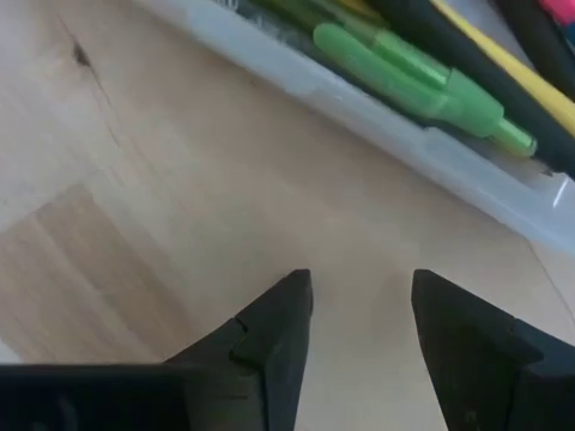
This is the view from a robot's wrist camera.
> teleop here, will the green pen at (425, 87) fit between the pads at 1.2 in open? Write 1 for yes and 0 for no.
1
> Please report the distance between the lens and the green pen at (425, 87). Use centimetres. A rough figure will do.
about 9 cm
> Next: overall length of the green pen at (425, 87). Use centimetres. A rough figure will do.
about 6 cm
